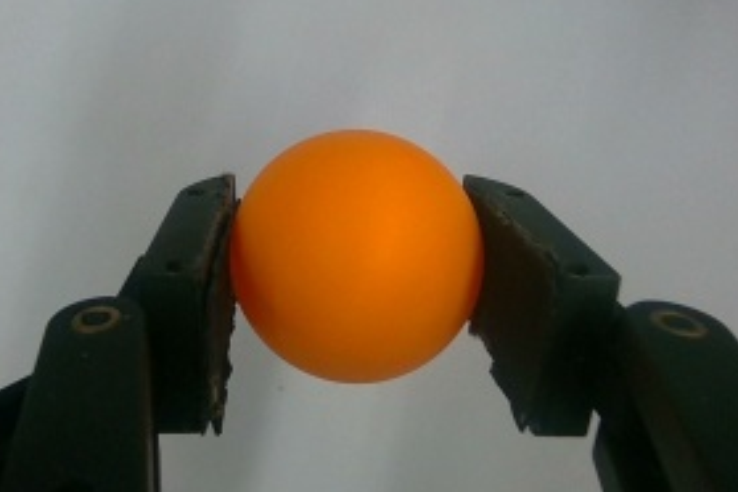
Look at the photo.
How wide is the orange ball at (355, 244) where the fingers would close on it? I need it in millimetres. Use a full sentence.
The orange ball at (355, 244) measures 37 millimetres across.
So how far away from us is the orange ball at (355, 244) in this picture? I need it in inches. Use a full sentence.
The z-distance from the camera to the orange ball at (355, 244) is 2.9 inches.
